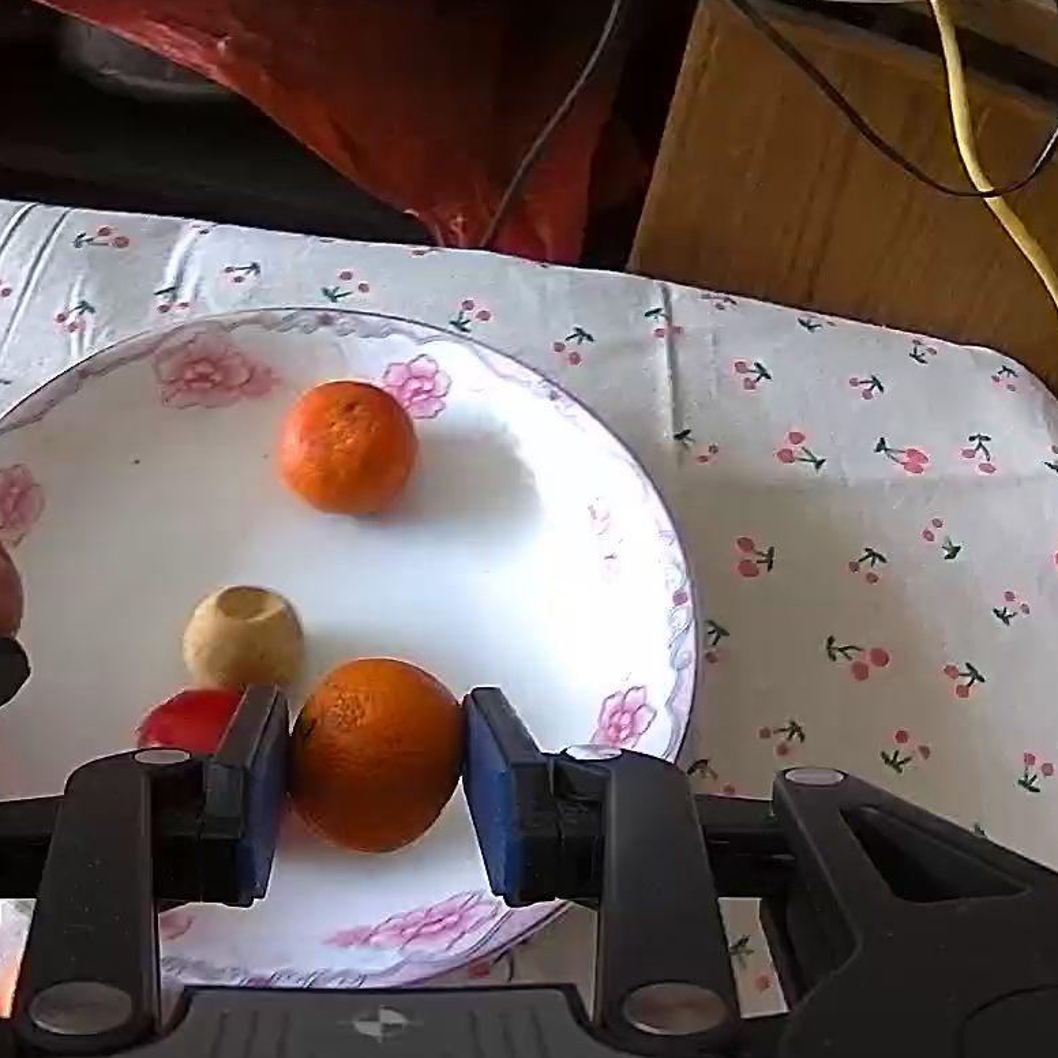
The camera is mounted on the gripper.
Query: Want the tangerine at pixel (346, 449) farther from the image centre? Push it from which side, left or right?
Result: right
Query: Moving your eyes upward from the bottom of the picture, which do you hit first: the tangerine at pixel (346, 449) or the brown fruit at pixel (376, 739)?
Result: the brown fruit
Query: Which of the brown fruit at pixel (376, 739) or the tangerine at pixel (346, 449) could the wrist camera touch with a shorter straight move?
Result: the brown fruit
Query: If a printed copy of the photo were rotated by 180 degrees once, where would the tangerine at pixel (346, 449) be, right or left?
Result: right
